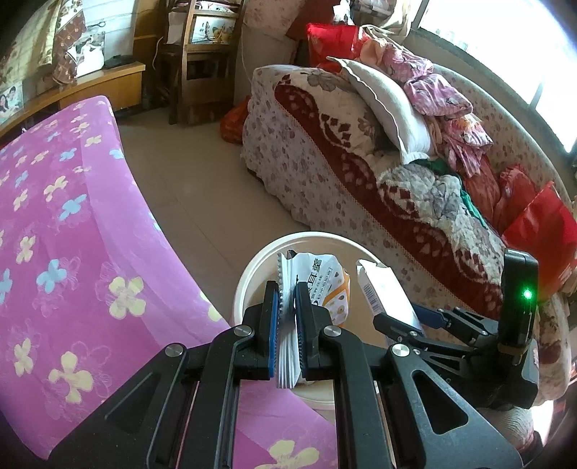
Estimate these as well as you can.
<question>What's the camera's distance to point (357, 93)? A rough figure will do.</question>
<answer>Depth: 57 cm.</answer>
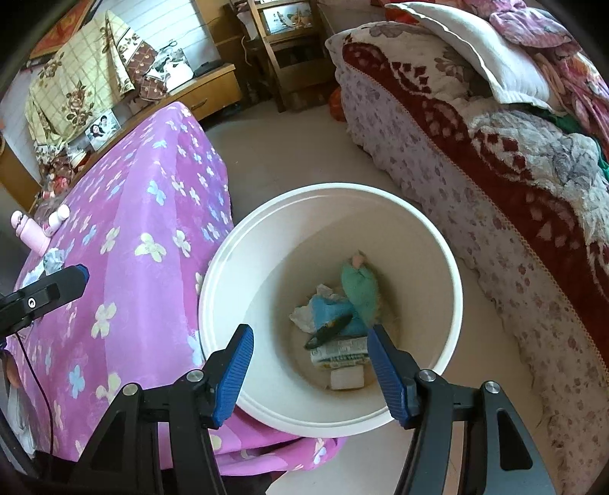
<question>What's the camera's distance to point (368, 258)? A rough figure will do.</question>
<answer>Depth: 36 cm.</answer>
